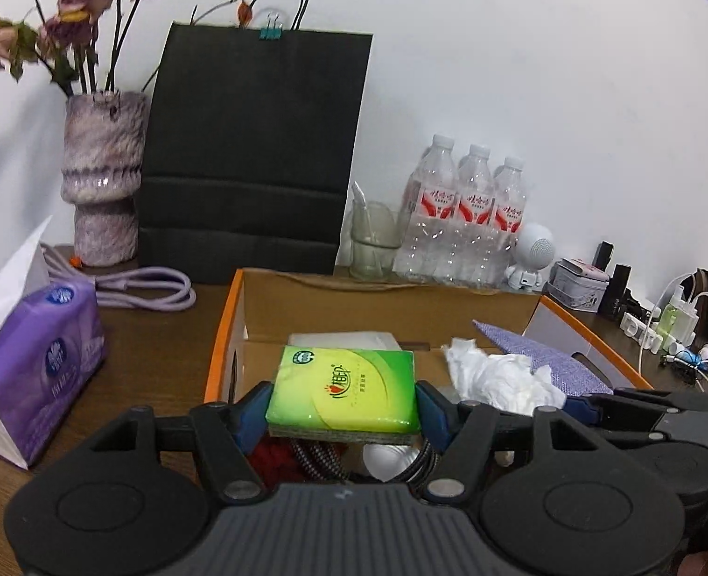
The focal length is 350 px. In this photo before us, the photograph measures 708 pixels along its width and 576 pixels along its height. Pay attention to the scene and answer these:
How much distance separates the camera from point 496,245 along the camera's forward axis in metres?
0.529

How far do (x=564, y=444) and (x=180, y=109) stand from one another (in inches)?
17.42

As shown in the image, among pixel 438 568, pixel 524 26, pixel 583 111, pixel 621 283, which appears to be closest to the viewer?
pixel 438 568

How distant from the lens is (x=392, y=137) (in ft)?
1.612

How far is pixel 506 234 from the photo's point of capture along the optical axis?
1.697ft

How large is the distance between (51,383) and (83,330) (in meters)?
0.054

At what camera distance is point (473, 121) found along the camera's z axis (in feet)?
1.611

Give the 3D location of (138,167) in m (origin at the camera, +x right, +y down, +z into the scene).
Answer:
(-0.291, -0.168, 0.390)

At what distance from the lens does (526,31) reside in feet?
1.391

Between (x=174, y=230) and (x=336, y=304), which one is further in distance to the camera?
(x=174, y=230)

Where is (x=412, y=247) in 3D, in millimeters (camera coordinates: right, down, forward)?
(89, -61, 520)

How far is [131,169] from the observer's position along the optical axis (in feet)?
1.236

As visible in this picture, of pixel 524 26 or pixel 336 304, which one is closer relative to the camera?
pixel 336 304

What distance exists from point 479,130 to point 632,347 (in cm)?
45.7

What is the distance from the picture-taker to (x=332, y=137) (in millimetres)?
376

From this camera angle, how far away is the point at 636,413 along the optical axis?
13.7cm

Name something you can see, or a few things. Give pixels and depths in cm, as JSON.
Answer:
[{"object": "green-and-yellow tissue pack", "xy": [342, 391], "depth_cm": 13.8}]

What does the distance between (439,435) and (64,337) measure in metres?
0.238
